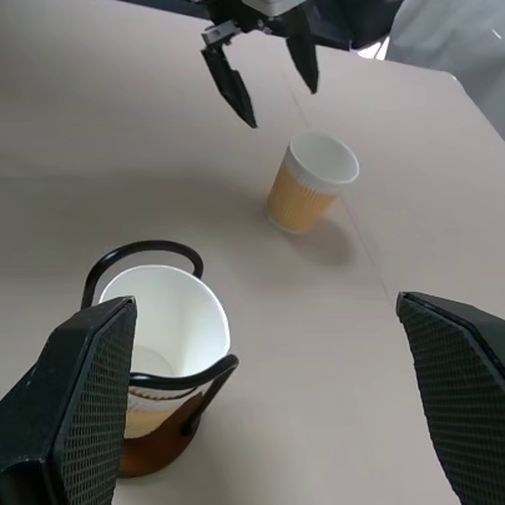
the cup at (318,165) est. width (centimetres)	5.7
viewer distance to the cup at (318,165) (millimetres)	469
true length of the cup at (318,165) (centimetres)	9.9
